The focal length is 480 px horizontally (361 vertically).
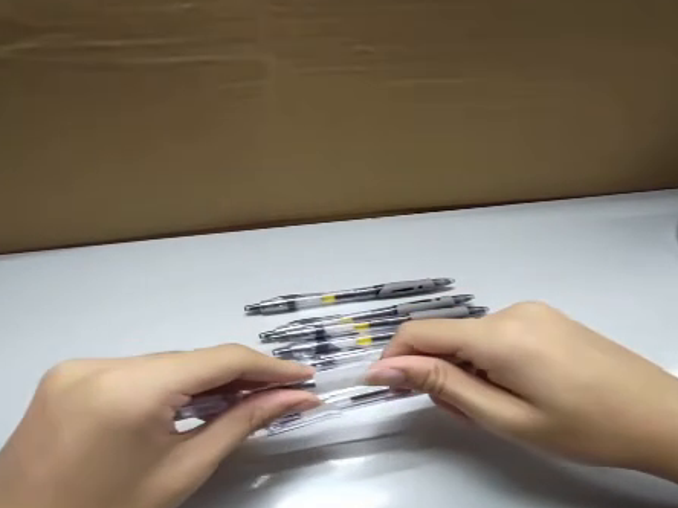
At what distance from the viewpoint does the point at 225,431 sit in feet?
0.541

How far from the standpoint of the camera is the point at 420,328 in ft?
0.631

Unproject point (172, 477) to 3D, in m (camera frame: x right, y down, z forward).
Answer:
(-0.056, 0.098, 0.144)

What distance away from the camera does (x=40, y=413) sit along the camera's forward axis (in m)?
0.139

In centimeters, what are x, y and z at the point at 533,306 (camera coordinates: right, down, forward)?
(7.6, 2.8, 18.8)

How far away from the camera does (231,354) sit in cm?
16.4

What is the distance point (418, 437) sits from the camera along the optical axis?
0.225 meters

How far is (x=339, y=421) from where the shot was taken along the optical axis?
23.2 cm

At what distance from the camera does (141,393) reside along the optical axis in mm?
136

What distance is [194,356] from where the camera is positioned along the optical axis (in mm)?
156

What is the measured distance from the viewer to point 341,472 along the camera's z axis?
0.671 feet
